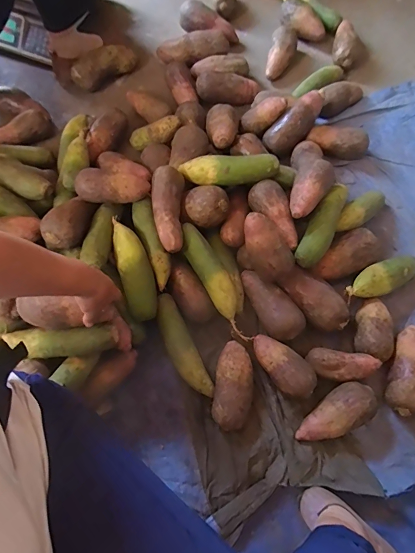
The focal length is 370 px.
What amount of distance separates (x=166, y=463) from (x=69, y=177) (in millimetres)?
588

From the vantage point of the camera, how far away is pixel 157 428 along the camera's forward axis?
0.703 metres

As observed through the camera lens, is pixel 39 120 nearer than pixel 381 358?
No

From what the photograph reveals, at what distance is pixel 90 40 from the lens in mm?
961

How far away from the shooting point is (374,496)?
614mm

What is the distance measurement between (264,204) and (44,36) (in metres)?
0.840

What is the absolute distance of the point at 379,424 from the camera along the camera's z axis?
0.694 m

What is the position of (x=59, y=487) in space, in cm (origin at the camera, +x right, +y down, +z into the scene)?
(-13.1, 18.8, 32.4)

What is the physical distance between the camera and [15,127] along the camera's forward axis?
0.891 meters

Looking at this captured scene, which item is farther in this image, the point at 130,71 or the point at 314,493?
the point at 130,71

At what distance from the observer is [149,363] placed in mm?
738

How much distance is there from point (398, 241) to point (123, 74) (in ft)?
2.735

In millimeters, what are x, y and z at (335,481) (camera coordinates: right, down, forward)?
(225, 361, 643)

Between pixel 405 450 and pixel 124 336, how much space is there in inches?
21.65

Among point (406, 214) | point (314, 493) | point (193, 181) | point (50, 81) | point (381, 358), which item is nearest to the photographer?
point (314, 493)

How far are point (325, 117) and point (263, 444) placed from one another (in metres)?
0.783

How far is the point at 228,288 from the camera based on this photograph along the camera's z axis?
69.5cm

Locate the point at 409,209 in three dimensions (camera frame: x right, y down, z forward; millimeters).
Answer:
(466, -156, 843)

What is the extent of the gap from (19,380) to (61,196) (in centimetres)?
47.9

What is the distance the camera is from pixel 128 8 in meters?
1.122

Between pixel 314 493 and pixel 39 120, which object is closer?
pixel 314 493

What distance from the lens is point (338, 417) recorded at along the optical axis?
639mm

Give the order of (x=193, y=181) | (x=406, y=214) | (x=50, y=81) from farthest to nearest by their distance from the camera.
(x=50, y=81)
(x=406, y=214)
(x=193, y=181)
